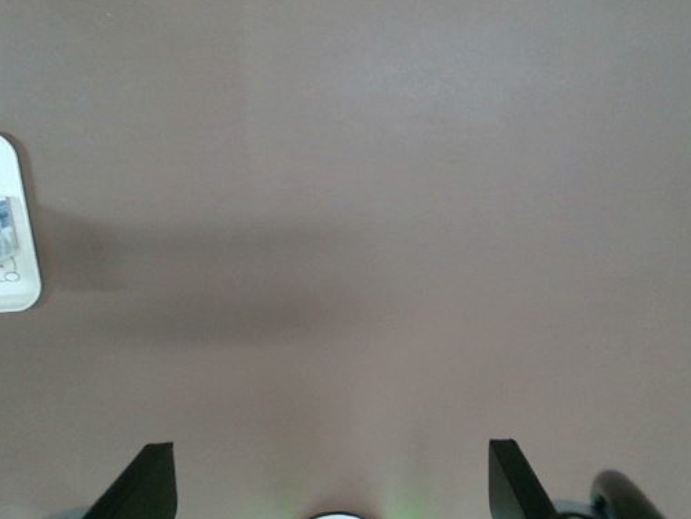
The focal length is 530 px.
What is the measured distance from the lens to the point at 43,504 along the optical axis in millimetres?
757

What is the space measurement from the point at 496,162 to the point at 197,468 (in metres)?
0.572

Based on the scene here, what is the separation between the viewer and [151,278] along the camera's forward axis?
0.678 metres

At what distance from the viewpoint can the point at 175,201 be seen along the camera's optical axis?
65.5 centimetres

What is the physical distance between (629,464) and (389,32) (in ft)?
2.191

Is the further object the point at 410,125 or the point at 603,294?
the point at 603,294

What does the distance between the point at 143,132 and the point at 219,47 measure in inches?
5.30

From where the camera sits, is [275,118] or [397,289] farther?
[397,289]

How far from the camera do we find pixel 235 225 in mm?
661

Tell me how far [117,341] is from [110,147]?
0.809 ft

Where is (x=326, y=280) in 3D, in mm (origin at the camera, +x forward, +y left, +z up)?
(676, 24, -27)

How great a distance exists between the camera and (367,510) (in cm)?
75.4

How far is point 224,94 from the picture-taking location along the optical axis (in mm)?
625

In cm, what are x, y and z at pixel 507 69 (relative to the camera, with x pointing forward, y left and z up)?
(61.4, -19.0, 22.4)

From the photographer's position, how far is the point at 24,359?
2.316 feet

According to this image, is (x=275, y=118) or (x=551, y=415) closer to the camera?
(x=275, y=118)

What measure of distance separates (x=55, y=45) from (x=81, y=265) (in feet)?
0.851

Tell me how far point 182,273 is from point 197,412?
0.193 m

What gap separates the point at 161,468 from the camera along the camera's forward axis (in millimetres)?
141

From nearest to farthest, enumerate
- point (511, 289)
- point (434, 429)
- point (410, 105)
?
point (410, 105) < point (511, 289) < point (434, 429)

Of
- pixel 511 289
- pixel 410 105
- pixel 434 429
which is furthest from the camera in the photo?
pixel 434 429

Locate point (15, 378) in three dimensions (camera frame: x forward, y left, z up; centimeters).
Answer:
(71.2, 43.3, -15.6)

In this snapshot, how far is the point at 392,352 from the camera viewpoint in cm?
69.8
